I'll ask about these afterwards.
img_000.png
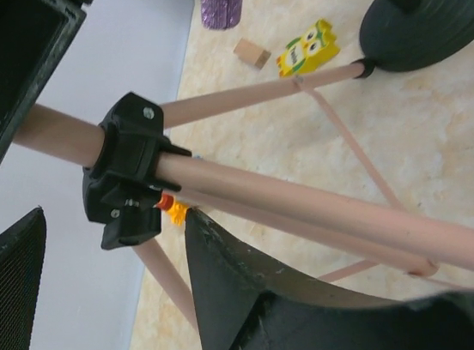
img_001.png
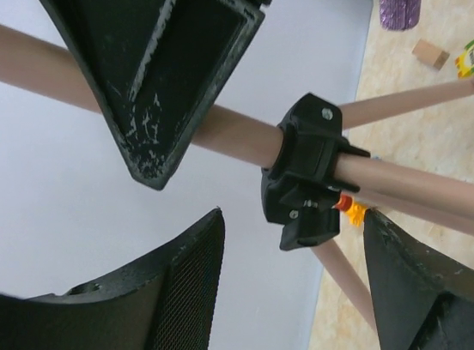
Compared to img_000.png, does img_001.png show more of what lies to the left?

yes

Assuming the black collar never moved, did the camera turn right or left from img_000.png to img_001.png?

left

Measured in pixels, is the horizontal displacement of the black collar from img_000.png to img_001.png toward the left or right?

right

